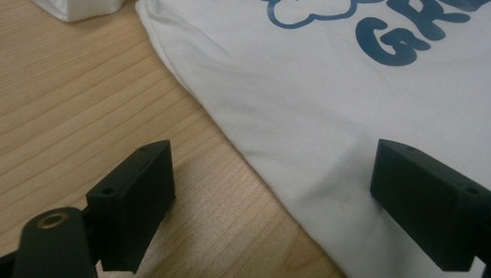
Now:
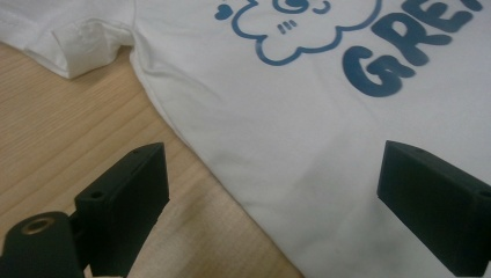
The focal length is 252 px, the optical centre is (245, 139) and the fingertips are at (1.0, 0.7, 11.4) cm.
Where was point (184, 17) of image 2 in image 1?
out of view
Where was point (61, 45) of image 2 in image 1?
out of view
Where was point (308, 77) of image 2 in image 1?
[319, 41]
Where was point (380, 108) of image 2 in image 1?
[393, 76]
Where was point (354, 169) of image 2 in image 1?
[363, 131]
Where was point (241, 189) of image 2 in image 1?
[243, 138]
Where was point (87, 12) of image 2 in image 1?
out of view
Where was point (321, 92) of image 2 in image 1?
[332, 56]
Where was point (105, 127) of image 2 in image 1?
[100, 73]
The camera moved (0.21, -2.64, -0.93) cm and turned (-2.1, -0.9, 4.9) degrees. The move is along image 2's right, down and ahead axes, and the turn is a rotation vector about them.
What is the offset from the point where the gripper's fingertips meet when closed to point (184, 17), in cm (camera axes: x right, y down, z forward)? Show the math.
Match in image 1: out of view, so can't triangulate
Estimated depth ≈ 17.1 cm
Right of the camera = (x - centre x) · depth / focal length = (184 - 245) · 17.1 / 252 = -4.1 cm
Down from the camera = (y - centre y) · depth / focal length = (17 - 139) · 17.1 / 252 = -8.3 cm
From the fingertips = (right, down, depth) - fingertips = (-4.1, -8.3, 17.1) - (1.0, 0.7, 11.4) = (-5.1, -9.0, 5.7) cm
Would closing now pinch that exact spot? no
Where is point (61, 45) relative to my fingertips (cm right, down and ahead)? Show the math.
Match in image 1: out of view, so can't triangulate
Estimated depth ≈ 14.9 cm
Right of the camera = (x - centre x) · depth / focal length = (61 - 245) · 14.9 / 252 = -10.9 cm
Down from the camera = (y - centre y) · depth / focal length = (45 - 139) · 14.9 / 252 = -5.6 cm
From the fingertips = (right, down, depth) - fingertips = (-10.9, -5.6, 14.9) - (1.0, 0.7, 11.4) = (-11.9, -6.3, 3.5) cm
Would closing now pinch that exact spot? no
